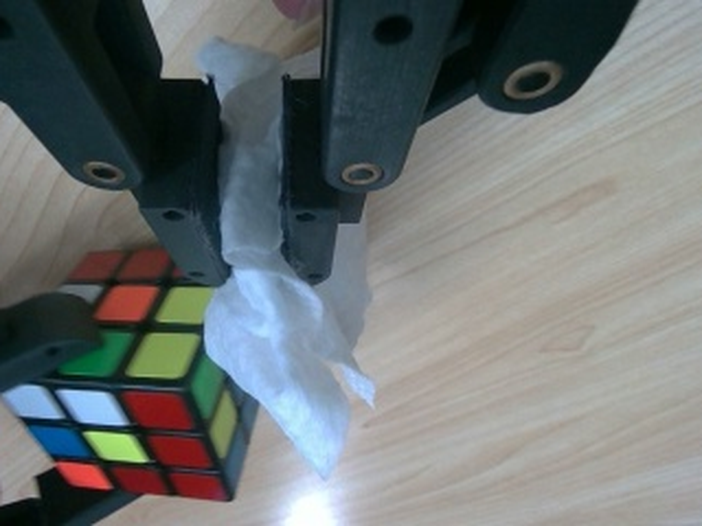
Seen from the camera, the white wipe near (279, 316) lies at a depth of 79mm.
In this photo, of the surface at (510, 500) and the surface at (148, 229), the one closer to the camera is the surface at (148, 229).
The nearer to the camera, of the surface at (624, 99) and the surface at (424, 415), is the surface at (624, 99).
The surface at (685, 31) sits 129mm from the camera.
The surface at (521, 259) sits 174mm from the camera.
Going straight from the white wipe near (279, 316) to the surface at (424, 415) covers 171mm.
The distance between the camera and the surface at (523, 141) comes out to 148mm.
